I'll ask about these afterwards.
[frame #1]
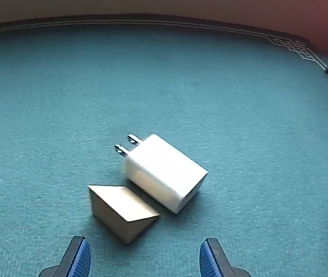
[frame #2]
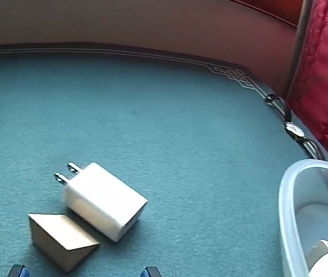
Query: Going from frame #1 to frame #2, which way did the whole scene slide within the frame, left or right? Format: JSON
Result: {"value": "left"}
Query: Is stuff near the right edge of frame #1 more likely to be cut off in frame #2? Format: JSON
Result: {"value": "no"}
